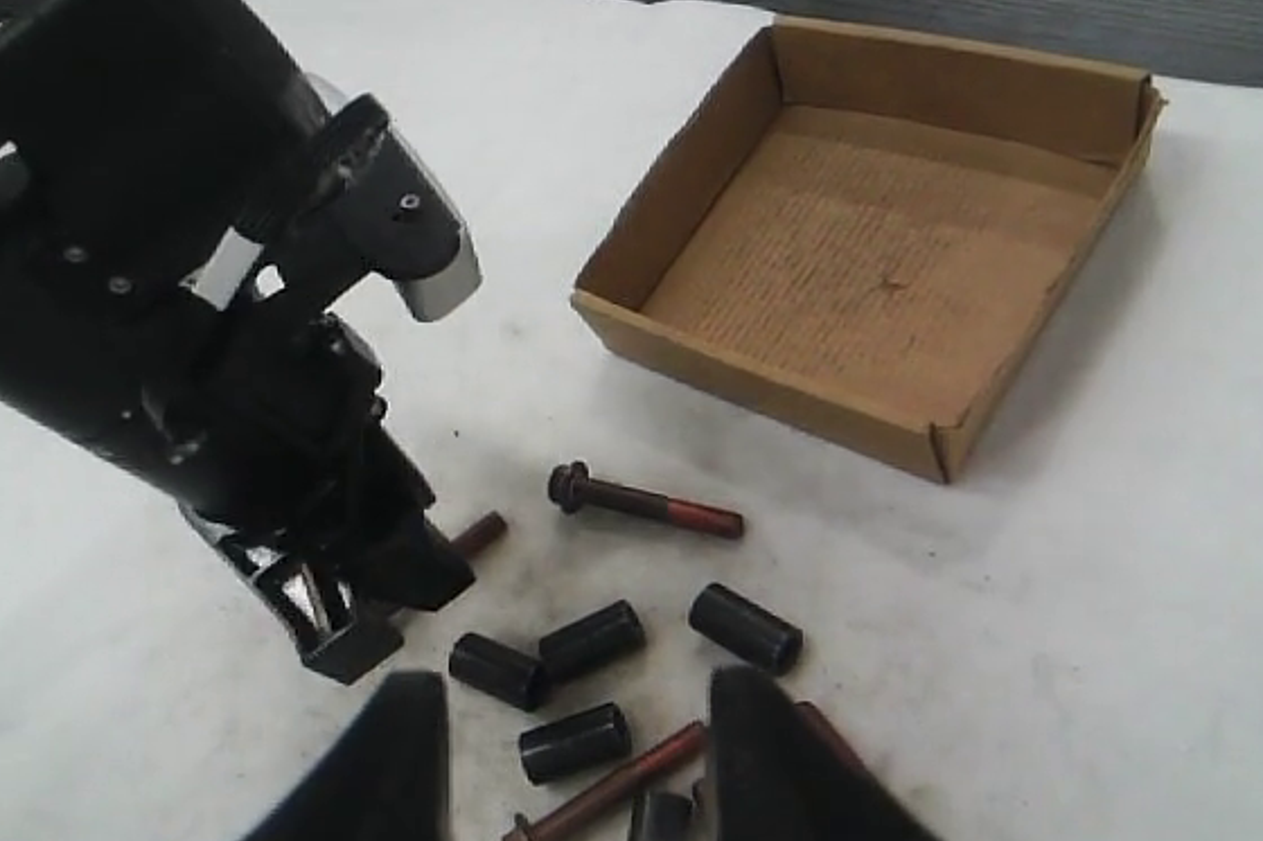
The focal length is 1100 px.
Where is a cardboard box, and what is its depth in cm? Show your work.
Location: (758, 366)
Opposite edges: (749, 407), (968, 44)
Apparent size = sqrt((968 - 749)**2 + (407 - 44)**2) = 424 px
Physical size ~ 15.7 cm
Depth = focal length * physical size / apparent size = 1100 * 15.7 / 424 = 40.7 cm
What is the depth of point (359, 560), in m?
0.32
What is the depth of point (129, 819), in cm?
42.6
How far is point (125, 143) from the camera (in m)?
0.25
